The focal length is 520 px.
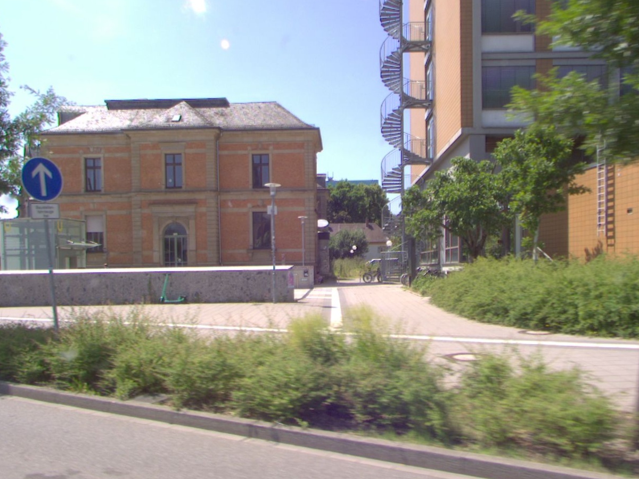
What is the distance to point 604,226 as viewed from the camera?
20774 mm

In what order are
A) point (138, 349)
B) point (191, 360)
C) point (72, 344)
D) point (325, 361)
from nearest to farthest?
point (325, 361) → point (191, 360) → point (138, 349) → point (72, 344)

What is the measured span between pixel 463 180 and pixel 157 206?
22.7 metres

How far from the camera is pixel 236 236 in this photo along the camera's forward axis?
126ft

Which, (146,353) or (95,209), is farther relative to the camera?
(95,209)

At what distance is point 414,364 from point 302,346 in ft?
4.23

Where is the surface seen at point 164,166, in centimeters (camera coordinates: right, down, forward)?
(-1110, -497, 3826)

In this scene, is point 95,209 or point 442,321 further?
point 95,209

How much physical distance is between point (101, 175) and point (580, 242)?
106ft

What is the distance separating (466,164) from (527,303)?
13.3 metres

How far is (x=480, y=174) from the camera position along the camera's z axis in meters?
24.0

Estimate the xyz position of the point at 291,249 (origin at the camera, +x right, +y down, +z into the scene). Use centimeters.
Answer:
(-201, 75, 3825)

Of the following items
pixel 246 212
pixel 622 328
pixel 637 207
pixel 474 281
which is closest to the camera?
pixel 622 328

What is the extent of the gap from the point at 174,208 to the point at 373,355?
113 feet

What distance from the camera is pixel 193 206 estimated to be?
37.8 m

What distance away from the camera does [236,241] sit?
126ft

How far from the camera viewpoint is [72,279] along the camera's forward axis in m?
20.9

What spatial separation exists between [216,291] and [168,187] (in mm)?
20604

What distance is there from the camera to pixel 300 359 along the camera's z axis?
5696mm

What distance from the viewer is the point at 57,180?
764cm

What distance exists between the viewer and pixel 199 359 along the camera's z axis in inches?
235

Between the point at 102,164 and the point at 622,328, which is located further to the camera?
the point at 102,164

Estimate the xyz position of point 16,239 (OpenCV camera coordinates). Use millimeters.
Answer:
(-17114, 21, 30028)
